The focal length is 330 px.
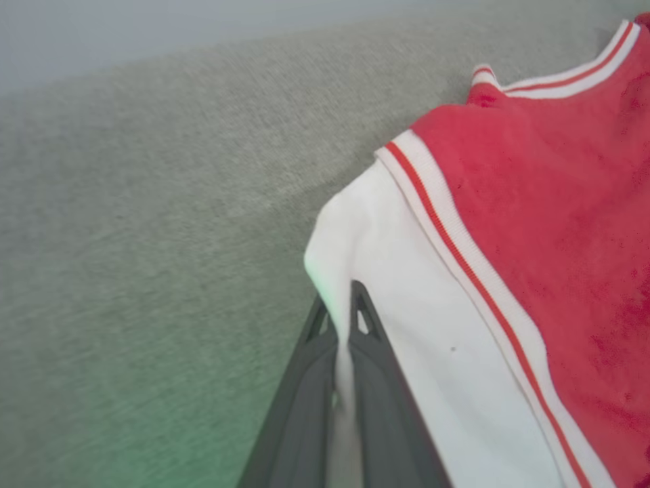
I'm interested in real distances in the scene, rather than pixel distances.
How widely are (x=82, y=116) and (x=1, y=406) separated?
0.11 meters

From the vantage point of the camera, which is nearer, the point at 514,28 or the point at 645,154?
the point at 645,154

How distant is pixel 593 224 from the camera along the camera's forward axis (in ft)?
0.48

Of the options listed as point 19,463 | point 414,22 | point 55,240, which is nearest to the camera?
point 19,463

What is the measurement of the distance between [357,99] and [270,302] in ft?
0.35

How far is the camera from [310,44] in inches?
6.72

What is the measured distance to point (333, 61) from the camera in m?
0.17

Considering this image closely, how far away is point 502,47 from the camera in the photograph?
0.20m

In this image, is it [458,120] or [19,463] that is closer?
[19,463]

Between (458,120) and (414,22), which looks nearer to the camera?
(458,120)

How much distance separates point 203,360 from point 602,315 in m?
0.16

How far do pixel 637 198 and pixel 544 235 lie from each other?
0.06 m

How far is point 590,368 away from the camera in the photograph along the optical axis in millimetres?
119

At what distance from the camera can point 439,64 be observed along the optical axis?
0.593 ft

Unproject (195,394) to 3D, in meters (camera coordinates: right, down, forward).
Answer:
(-0.042, 0.049, 0.109)

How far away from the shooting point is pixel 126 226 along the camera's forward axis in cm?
12.6

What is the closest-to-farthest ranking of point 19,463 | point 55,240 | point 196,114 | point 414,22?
point 19,463 → point 55,240 → point 196,114 → point 414,22

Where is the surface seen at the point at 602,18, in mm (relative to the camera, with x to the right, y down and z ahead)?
(210, -172, 233)

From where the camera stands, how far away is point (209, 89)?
0.500 feet

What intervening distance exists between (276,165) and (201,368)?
84 millimetres

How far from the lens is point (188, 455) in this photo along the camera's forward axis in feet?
0.34

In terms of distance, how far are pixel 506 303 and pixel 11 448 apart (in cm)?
17.1

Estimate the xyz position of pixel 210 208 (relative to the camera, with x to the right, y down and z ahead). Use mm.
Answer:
(-44, -14, 133)
